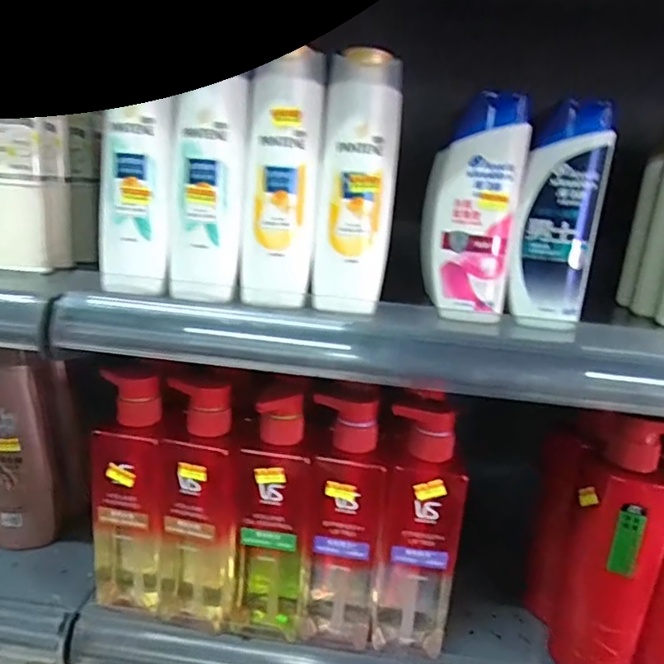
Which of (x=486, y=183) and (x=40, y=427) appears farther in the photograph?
(x=40, y=427)

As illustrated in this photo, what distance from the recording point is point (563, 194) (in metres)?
0.392

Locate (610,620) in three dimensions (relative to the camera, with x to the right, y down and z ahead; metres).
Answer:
(0.228, 0.237, 0.446)

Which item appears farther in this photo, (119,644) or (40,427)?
(40,427)

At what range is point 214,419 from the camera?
17.71 inches

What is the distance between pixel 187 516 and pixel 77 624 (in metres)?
0.148

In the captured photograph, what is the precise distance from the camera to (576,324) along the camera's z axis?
41.6 centimetres

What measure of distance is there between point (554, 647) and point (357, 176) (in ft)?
1.452

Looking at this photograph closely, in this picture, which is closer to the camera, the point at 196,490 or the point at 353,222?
the point at 353,222

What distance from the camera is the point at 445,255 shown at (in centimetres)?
41.3

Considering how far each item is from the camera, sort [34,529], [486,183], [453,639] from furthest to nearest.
[34,529], [453,639], [486,183]

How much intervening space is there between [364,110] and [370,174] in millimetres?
44

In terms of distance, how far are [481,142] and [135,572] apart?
1.529ft

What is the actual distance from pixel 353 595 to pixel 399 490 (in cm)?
13.3

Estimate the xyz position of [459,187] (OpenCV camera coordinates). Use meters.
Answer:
(0.093, -0.106, 0.398)

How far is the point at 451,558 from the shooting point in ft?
1.442

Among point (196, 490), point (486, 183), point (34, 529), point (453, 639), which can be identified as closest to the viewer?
point (486, 183)

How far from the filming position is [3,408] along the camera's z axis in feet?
1.691

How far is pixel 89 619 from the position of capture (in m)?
0.479

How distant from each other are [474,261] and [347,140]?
0.421 ft

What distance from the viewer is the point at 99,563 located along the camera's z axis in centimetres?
50.5

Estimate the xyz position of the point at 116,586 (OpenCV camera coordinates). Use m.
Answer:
(-0.200, 0.236, 0.505)

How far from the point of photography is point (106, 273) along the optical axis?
41.8 centimetres
